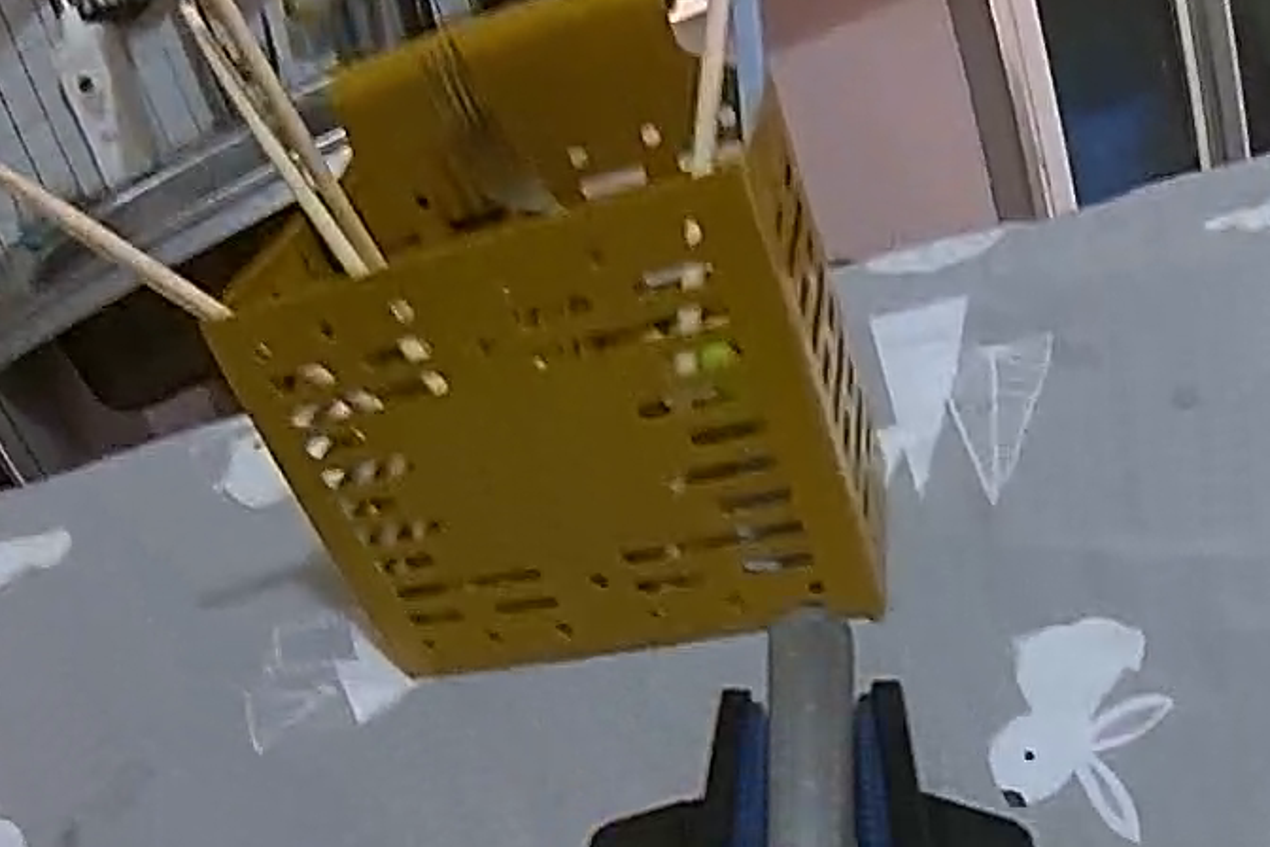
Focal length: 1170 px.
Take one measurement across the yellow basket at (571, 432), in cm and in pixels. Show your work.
True size ~ 18.0 cm
Edge pixels: (437, 38), (621, 648)
Size in the image = sqrt((621 - 437)**2 + (648 - 38)**2) = 637 px
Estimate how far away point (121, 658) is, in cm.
38.2
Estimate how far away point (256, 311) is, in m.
0.270
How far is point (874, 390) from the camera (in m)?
0.391
